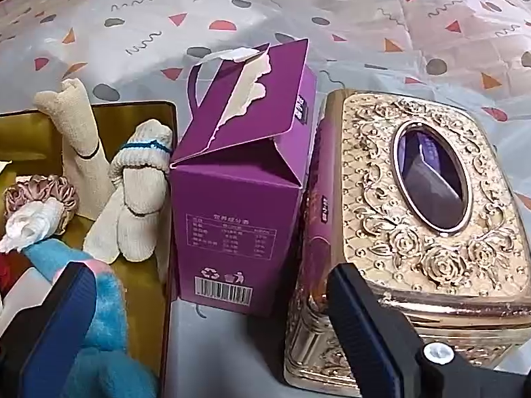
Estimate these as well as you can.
The ornate gold tissue box at (409, 200) is the destination. Which way should the brown scrunchie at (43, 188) be pushed: left or right?
right
The purple carton at (236, 166) needs to end up where the brown scrunchie at (43, 188) is; how far left/right, up/down and forward/back should it go by the camera's axes? Give it in m.
left: 0.126 m / down: 0.018 m / forward: 0.089 m
Is the purple carton at (236, 166) wider than 0.08 m in width?
no
Compared with the brown scrunchie, is the ornate gold tissue box at (409, 200) closer to the camera or farther from it?
closer
